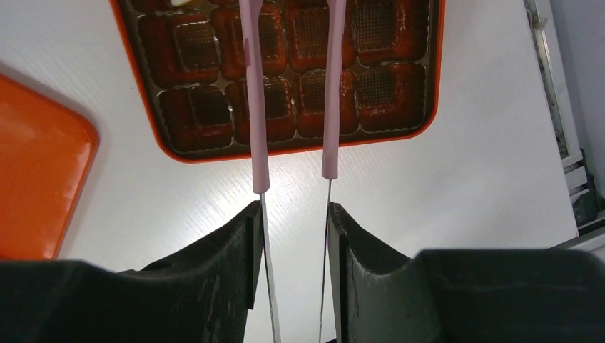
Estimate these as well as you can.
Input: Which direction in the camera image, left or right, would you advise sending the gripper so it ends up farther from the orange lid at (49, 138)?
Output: right
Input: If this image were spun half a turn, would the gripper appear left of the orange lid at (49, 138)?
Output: yes
